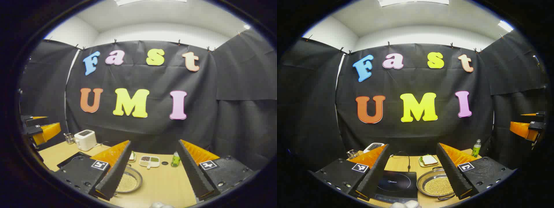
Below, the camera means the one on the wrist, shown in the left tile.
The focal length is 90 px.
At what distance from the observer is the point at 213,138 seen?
68.6 centimetres

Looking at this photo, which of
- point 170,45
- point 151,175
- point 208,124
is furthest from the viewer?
point 170,45

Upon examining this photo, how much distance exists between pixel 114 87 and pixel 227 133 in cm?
126.1

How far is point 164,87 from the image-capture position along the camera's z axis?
0.862 meters

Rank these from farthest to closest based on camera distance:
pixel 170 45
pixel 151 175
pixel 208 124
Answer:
pixel 170 45 > pixel 208 124 > pixel 151 175

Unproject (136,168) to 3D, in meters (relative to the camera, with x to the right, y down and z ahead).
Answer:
(-0.035, 0.523, 0.518)

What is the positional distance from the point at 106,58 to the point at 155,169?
4.376 ft

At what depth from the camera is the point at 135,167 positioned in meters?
0.531

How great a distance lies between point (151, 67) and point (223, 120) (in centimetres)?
97.6

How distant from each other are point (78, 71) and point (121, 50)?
0.636m

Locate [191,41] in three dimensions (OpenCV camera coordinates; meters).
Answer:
(0.670, -0.993, 0.817)

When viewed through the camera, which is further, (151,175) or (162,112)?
(162,112)

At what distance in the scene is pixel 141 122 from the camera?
883mm

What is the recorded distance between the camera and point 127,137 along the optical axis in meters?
0.894

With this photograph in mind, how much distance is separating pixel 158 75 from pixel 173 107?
39.3 cm

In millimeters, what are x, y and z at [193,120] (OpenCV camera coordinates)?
(538, 188, 787)

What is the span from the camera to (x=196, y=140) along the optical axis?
760mm

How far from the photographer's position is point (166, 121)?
0.839 meters

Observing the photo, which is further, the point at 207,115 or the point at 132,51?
the point at 132,51

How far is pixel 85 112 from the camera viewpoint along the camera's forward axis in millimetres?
961

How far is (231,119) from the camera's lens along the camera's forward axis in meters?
0.499

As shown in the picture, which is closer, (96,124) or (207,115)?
(207,115)

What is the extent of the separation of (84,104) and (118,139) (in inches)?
22.91
